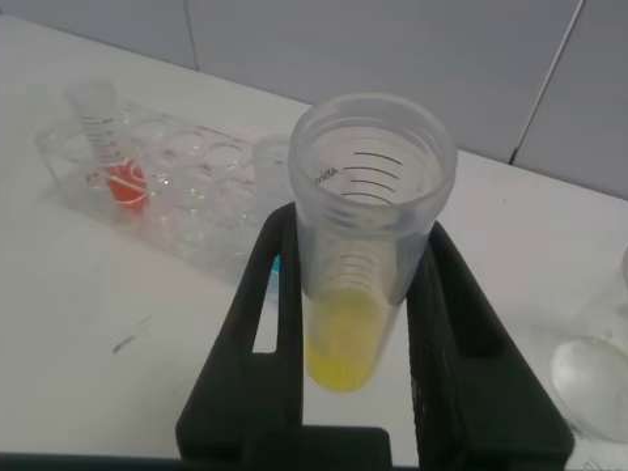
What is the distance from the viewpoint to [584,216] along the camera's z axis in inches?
14.95

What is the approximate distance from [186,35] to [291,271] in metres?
0.51

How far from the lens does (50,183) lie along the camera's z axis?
0.40 meters

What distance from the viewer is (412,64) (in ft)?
1.35

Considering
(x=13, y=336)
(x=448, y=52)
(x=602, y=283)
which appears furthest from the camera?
(x=448, y=52)

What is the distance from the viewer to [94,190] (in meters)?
0.39

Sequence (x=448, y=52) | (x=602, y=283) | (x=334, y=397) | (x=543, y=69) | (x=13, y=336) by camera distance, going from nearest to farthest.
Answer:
(x=334, y=397), (x=13, y=336), (x=602, y=283), (x=543, y=69), (x=448, y=52)

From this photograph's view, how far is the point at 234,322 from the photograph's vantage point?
0.09 metres

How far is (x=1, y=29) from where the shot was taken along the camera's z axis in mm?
622

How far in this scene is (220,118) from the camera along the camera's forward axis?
1.570 feet

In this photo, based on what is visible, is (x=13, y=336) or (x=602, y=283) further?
(x=602, y=283)

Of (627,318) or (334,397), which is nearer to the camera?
(334,397)

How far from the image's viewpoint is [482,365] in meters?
0.07

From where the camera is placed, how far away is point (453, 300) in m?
0.09

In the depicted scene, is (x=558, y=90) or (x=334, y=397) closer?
(x=334, y=397)

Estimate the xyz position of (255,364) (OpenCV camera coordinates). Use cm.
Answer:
(-1.1, 2.3, 7.7)

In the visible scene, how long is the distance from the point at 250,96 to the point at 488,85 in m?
0.27

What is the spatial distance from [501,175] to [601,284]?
0.14 metres

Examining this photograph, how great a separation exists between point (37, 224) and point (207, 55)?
0.29 m

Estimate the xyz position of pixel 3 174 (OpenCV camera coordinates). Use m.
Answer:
(-0.298, -0.058, 0.406)

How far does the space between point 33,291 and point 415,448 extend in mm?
292

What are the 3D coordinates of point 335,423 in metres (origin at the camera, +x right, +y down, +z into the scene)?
(0.013, 0.115, 0.258)

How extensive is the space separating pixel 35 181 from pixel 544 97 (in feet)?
1.56
